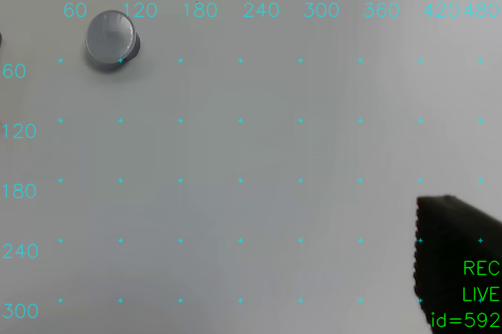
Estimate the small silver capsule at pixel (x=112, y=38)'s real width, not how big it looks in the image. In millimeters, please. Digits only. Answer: 34
